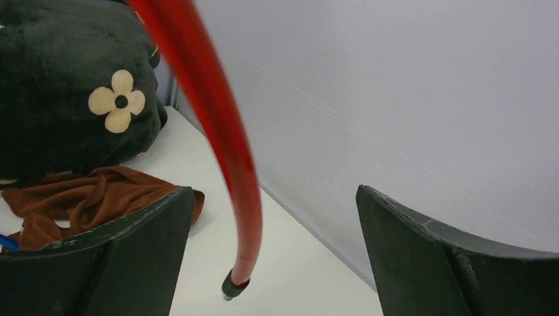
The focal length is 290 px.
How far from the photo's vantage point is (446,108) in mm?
420

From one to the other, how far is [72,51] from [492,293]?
0.571 m

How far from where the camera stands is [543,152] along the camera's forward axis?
1.184 ft

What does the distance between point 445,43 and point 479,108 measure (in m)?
0.104

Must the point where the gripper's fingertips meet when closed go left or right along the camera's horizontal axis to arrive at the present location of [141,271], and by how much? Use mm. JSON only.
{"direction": "left", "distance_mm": 43}

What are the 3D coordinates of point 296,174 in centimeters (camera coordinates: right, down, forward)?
(4.2, 3.4, 63.3)

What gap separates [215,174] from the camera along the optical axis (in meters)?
0.652

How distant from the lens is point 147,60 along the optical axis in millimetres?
582

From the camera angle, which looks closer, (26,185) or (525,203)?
(525,203)

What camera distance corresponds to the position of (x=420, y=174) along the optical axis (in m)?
0.465

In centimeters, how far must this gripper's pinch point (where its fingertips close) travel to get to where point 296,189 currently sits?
50.0

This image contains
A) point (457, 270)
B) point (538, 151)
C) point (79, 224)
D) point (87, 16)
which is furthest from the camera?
point (87, 16)

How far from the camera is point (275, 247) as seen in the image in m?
0.533

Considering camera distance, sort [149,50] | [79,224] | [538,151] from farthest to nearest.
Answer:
[149,50] > [79,224] > [538,151]

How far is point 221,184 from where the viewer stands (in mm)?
631

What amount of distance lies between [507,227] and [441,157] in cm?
13.0

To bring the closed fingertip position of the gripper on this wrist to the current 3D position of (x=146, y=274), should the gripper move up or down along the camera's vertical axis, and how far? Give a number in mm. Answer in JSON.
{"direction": "down", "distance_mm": 22}

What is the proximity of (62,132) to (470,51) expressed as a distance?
62.2cm

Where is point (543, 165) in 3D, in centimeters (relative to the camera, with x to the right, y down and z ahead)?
(34.1, 0.9, 36.4)

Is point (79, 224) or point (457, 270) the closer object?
point (457, 270)

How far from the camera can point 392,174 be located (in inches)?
19.49

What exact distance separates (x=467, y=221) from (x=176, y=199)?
0.463 metres

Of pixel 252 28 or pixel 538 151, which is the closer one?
pixel 538 151

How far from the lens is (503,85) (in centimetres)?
37.3

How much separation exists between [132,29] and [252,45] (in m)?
0.242

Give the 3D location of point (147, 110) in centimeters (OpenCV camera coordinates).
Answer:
(-25.9, -9.6, 56.5)

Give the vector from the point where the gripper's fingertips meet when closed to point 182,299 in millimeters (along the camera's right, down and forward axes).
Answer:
(-134, 182, 249)
